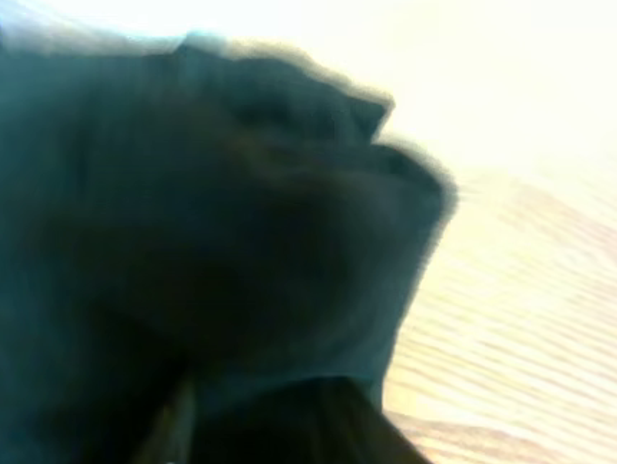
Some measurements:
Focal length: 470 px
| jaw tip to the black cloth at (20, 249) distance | 79mm. |
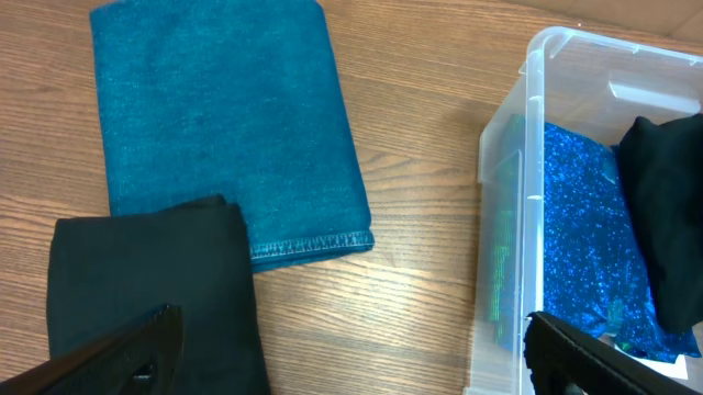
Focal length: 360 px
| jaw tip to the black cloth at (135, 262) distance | 228mm. |
